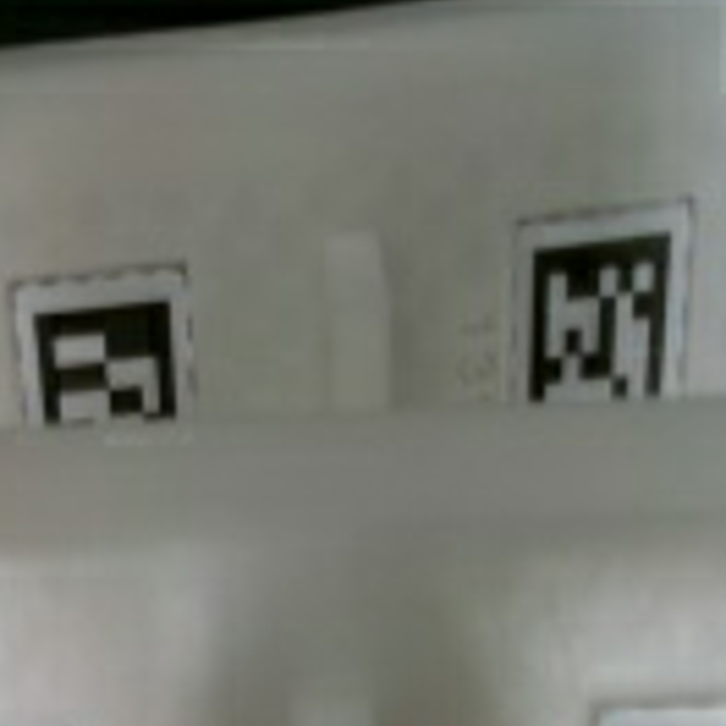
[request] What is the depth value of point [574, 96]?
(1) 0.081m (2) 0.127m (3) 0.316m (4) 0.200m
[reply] 2
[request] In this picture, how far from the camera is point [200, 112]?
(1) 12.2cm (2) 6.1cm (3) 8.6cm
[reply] 1
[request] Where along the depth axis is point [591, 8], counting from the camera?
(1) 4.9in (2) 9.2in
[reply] 1
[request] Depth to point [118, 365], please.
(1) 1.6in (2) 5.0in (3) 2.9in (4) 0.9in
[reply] 2
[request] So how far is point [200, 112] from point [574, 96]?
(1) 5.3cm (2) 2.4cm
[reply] 1
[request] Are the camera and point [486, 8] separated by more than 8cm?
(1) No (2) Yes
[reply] 2
